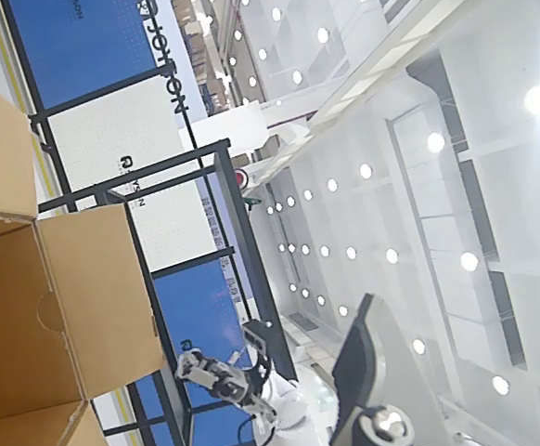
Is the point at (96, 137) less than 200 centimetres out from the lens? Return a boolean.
false

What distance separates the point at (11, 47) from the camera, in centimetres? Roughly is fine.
roughly 314 centimetres

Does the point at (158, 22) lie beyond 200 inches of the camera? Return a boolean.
false

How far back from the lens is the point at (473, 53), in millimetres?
roughly 4828 millimetres

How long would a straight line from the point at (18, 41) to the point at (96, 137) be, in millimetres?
roughly 975 millimetres

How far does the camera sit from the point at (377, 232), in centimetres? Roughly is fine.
roughly 632 centimetres

